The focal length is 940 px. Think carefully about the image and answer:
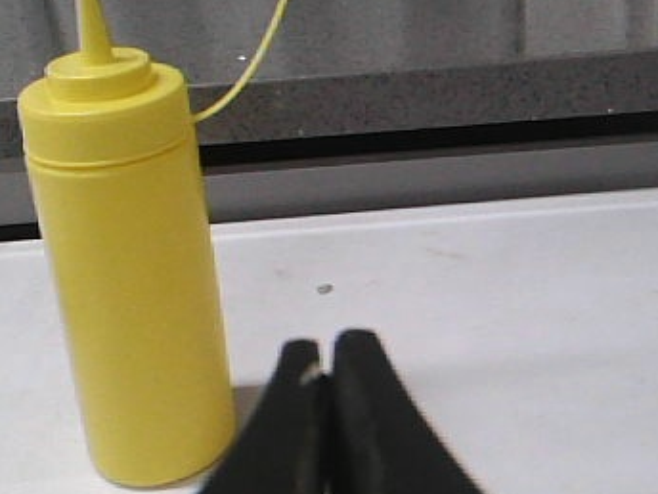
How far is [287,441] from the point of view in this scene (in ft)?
0.292

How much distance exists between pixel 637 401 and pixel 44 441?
26.0cm

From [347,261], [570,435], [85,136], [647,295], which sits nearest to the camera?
[85,136]

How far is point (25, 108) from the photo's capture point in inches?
13.01

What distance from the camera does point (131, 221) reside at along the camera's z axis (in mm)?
338

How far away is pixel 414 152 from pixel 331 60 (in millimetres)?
79

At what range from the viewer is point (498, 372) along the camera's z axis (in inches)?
17.56

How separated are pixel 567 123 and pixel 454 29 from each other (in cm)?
10.0

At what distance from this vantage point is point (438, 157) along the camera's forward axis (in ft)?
1.941

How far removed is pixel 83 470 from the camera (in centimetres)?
41.0

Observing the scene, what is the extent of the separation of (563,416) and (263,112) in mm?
256

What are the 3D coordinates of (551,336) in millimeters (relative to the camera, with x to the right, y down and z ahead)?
(109, 43, 468)

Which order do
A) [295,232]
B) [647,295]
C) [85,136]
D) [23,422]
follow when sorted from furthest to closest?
1. [295,232]
2. [647,295]
3. [23,422]
4. [85,136]

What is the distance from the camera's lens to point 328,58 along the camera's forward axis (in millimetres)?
592

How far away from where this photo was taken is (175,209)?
0.345m

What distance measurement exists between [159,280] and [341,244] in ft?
0.748

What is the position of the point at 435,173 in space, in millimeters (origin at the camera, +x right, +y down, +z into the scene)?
(68, -47, 598)

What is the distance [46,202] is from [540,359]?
24.1 cm

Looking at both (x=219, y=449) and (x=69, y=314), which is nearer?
(x=69, y=314)

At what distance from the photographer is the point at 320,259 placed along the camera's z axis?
1.823 feet

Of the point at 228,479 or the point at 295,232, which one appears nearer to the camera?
the point at 228,479

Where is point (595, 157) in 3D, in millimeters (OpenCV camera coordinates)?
(168, -56, 593)

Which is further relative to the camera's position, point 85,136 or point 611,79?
point 611,79
